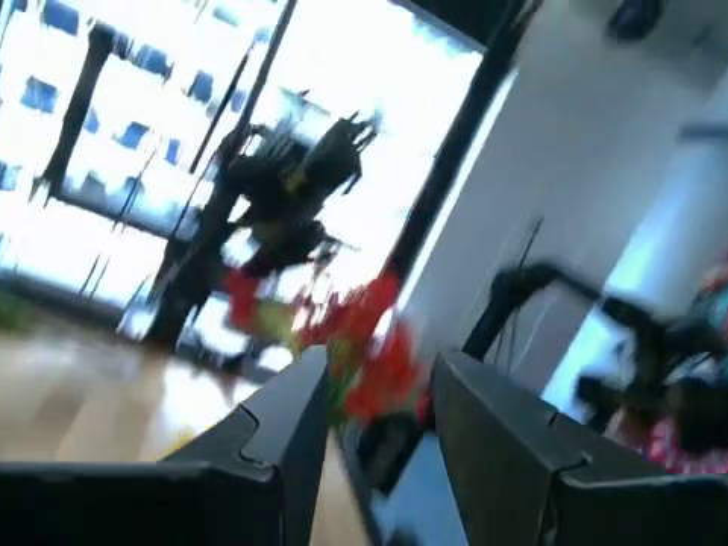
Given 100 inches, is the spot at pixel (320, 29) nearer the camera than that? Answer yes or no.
No.
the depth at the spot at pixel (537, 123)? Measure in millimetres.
3583 millimetres.
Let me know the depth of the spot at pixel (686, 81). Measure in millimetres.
3397 millimetres.
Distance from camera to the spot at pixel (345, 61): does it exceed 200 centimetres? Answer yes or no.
Yes.
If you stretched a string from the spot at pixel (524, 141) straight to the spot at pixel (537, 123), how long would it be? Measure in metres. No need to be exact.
0.15 metres.
